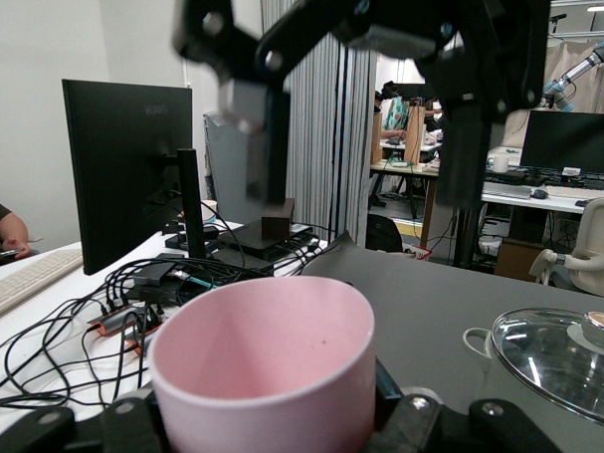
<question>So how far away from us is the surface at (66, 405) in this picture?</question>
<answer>57.4 centimetres.</answer>
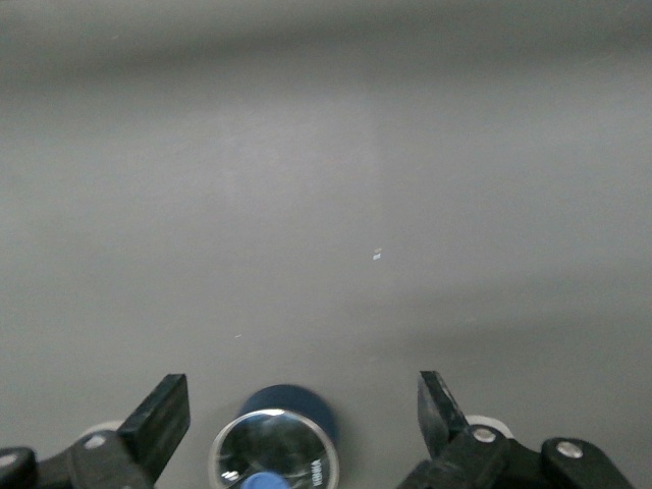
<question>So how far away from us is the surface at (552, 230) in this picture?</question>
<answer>54.3 centimetres.</answer>
